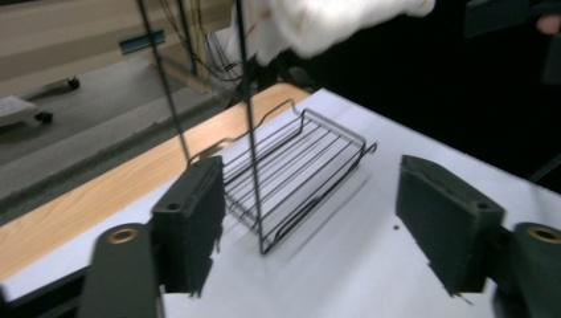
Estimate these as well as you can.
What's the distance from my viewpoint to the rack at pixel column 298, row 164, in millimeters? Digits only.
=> 409
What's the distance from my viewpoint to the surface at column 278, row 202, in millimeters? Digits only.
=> 360
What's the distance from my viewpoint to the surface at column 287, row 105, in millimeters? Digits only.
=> 544
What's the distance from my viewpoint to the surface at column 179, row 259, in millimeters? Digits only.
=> 69
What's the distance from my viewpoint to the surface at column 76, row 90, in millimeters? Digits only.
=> 1655
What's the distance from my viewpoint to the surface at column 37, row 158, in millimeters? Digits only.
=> 1260
